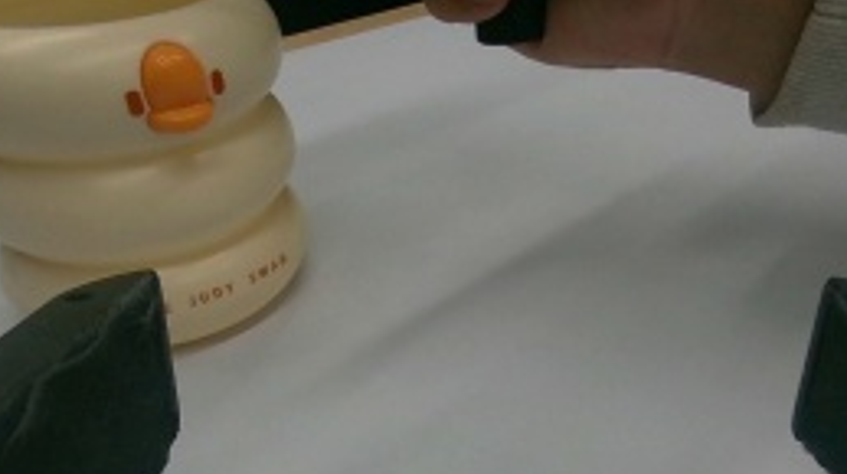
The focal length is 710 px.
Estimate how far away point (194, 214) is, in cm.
20.4
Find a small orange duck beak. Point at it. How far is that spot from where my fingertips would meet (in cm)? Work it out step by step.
Where the fingertips would meet: at (498, 349), depth ≈ 11.2 cm
Small orange duck beak: at (174, 86), depth ≈ 18.0 cm
Forward = object depth − fingertip depth = 18.0 − 11.2 = 6.8 cm
Right of the fingertips ≈ -7.6 cm
Down from the fingertips ≈ -6.6 cm
Distance = √(forward² + right² + down²) = √(6.8² + (-7.6)² + (-6.6)²) = 12.1 cm
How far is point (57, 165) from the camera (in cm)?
19.0
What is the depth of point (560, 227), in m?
0.295
